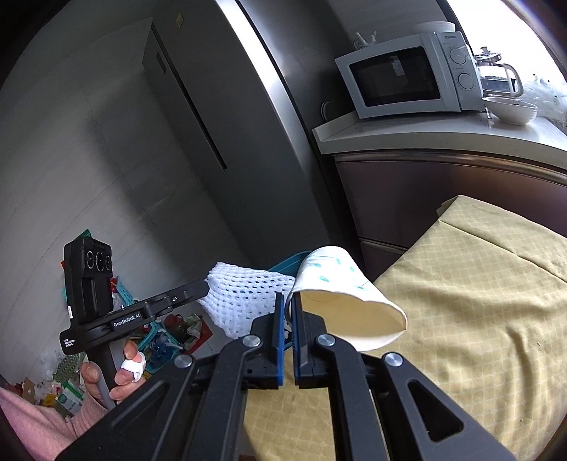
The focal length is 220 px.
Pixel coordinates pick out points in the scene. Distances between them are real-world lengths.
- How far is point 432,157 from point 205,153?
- approx. 1012 millimeters
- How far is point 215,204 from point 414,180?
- approx. 1242 millimeters
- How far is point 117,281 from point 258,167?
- approx. 1049 millimeters
